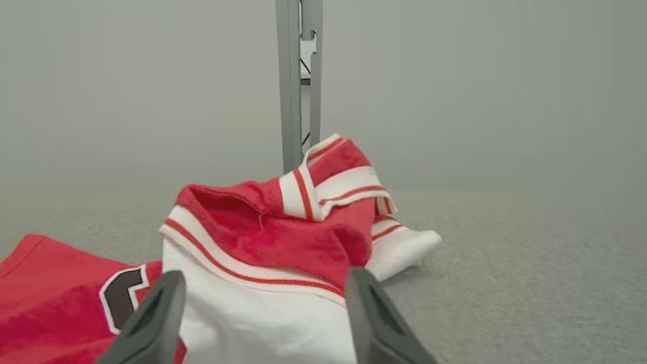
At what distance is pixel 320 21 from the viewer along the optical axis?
65.2 centimetres

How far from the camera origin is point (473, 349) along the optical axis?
22.6 centimetres

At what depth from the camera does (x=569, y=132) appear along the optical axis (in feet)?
2.278

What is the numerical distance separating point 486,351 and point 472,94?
1.726 feet

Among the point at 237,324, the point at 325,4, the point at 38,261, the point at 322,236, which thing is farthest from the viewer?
the point at 325,4

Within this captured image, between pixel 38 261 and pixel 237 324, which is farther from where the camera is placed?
pixel 38 261

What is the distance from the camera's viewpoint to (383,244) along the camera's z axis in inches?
11.06

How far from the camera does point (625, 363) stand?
224mm

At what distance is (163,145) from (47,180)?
10.92 inches

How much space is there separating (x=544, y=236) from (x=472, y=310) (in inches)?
5.38

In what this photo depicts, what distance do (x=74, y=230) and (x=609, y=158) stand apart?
774mm

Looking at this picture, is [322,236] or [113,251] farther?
[113,251]

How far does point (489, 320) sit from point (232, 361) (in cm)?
16.7

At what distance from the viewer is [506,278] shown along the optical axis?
0.957 feet

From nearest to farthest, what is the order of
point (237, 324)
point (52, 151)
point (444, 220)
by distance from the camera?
point (237, 324)
point (444, 220)
point (52, 151)

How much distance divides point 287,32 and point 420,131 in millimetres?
266

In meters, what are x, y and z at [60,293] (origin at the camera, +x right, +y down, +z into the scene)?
(-0.145, 0.060, 0.194)

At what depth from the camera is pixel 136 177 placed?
29.26 inches

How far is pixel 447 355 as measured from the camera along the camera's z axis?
22.0cm

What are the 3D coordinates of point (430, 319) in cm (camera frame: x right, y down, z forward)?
(6.5, 8.4, 24.5)

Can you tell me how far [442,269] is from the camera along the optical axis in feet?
0.972

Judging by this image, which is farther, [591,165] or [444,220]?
[591,165]

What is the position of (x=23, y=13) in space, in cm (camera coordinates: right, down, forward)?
(-49.5, -28.5, 63.4)
